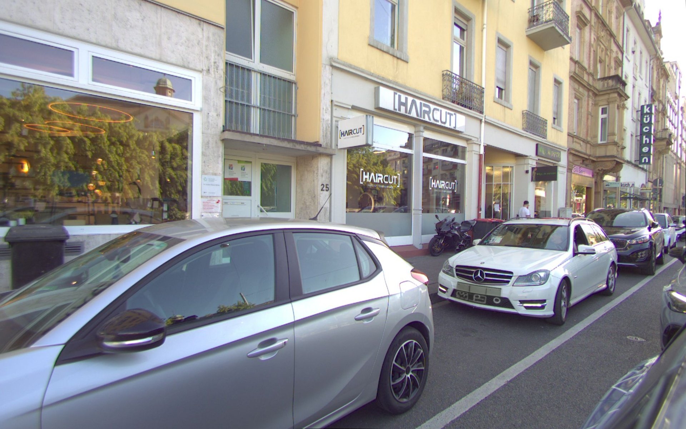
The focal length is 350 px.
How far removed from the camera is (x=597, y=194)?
70.2 ft

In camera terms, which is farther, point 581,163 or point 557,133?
point 581,163

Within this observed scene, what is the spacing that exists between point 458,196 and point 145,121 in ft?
31.5

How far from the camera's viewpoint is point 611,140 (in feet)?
67.8

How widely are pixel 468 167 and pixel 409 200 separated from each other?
10.4 feet

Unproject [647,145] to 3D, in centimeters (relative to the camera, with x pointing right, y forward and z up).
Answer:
(2520, 2891, 510)

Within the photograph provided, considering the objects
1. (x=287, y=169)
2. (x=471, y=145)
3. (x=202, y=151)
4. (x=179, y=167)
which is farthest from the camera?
(x=471, y=145)

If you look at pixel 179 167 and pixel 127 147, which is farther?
pixel 127 147

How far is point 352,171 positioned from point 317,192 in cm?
786

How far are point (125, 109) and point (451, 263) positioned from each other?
609 cm

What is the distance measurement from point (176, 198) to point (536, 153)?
14914mm

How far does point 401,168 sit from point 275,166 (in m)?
3.62

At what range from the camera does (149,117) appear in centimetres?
897

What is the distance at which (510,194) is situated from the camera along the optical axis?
16458 millimetres

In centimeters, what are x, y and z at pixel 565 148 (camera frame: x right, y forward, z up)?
(1144, 1787, 300)

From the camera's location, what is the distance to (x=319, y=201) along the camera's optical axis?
7.70 m

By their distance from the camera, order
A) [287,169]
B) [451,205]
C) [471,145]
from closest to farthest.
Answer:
1. [287,169]
2. [471,145]
3. [451,205]

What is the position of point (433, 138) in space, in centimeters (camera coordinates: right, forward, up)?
(336, 1245, 242)

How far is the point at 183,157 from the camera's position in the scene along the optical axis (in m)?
6.91

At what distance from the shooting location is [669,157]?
40.6 meters

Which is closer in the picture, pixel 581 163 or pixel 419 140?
pixel 419 140

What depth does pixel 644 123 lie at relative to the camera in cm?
3053

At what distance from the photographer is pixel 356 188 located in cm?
1555
